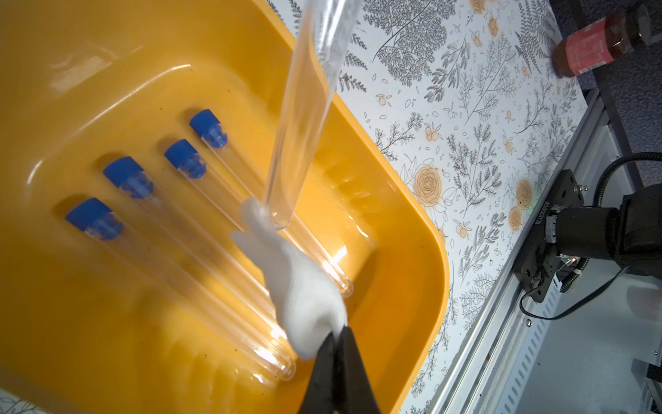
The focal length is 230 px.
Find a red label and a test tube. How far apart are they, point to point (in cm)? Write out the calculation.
Red label: pixel (587, 52), depth ≈ 32.8 cm
Test tube: pixel (90, 216), depth ≈ 11.9 cm
Gap across the image ≈ 52.6 cm
Depth gap = 32.8 − 11.9 = 20.9 cm
Total distance = √(gap across the image² + depth gap²) = √(52.6² + 20.9²) = 56.6 cm
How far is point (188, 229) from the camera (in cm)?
14.6
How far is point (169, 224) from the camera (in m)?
0.141
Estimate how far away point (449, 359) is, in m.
0.248
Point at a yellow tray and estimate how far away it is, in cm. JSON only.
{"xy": [109, 69], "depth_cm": 12.0}
